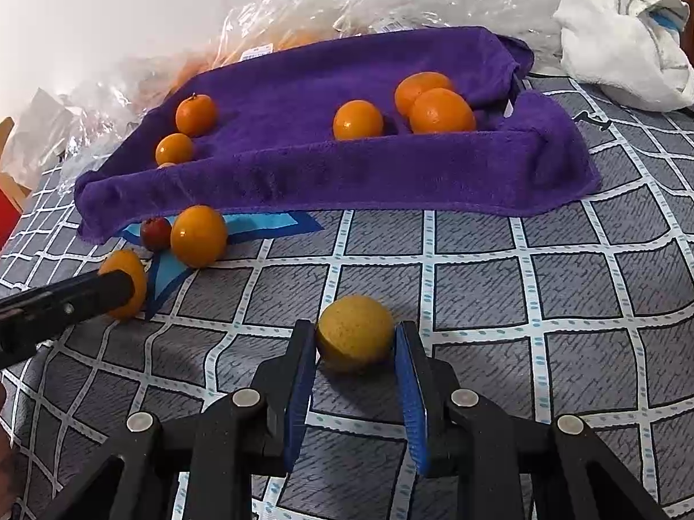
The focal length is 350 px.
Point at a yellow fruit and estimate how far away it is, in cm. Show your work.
Position in the image: (355, 325)
Endpoints: (317, 333), (393, 333)
Size in the image = 393 - 317 = 76 px
True size ≈ 2.5 cm
Distance = focal length × true size / size in the image = 350 × 2.5 / 76 = 11.5 cm
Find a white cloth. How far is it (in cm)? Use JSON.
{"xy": [623, 25], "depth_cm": 17.1}
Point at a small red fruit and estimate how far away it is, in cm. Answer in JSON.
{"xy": [155, 230], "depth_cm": 19.7}
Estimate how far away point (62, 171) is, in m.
0.331
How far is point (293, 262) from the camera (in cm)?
17.2
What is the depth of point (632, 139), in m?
0.176
